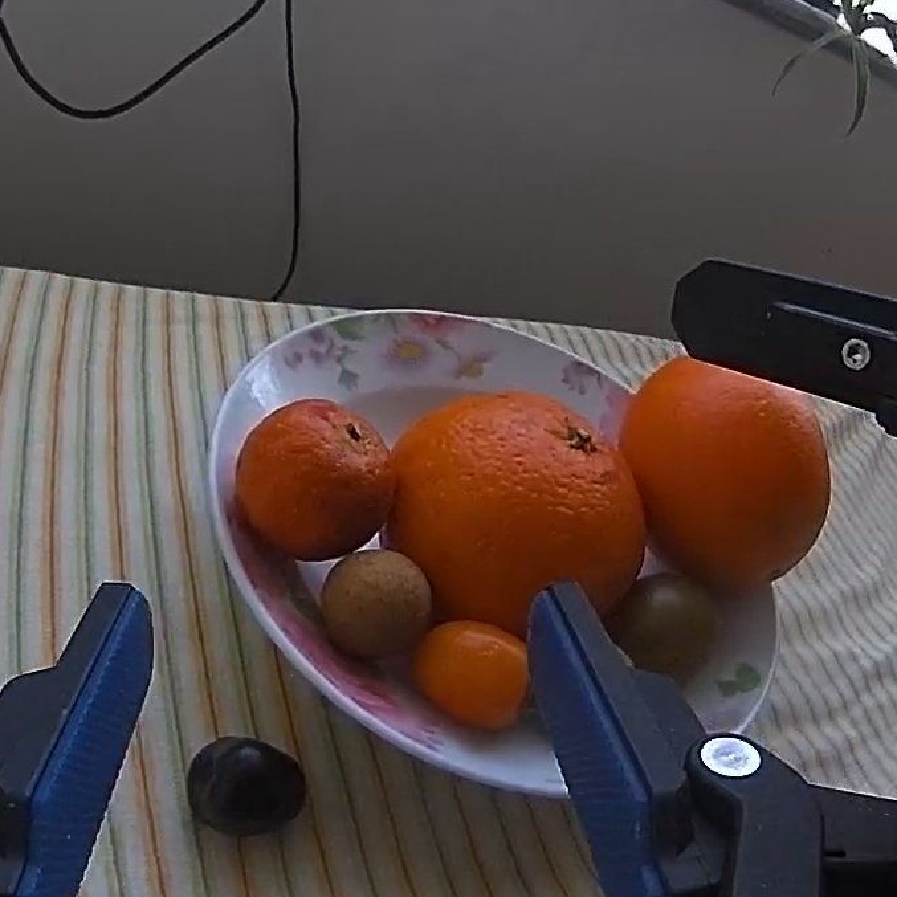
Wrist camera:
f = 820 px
1. If a visual-servo error is the small brown round fruit @ (374,599)'s pixel position minus the tangerine @ (514,498)'s, does the x part of that error point right or left?
left
2. Turn the picture upside down. Is the tangerine @ (514,498) now to the left or right of the small brown round fruit @ (374,599)?
left
